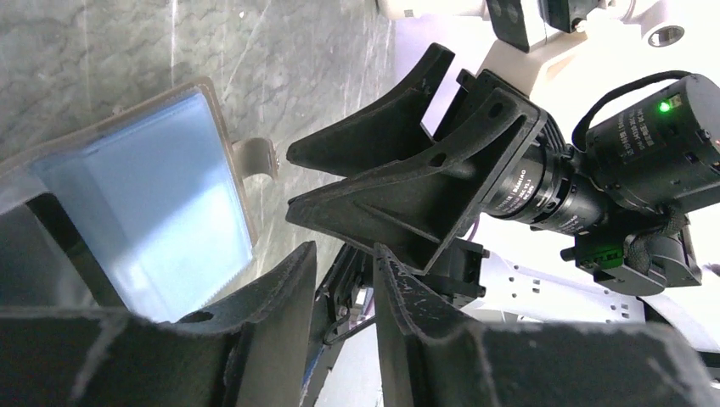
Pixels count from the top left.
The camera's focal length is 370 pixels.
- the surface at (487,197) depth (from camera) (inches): 7.2
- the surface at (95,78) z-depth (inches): 5.2
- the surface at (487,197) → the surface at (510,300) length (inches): 10.7
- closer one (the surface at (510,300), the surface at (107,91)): surface at (107,91)
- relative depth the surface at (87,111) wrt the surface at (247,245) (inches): -3.3
